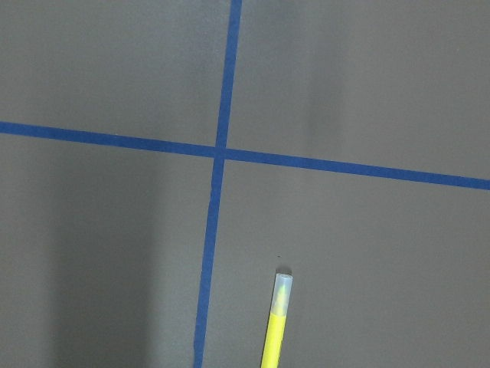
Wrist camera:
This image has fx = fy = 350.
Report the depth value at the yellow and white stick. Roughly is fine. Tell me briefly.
Its depth is about 0.33 meters.
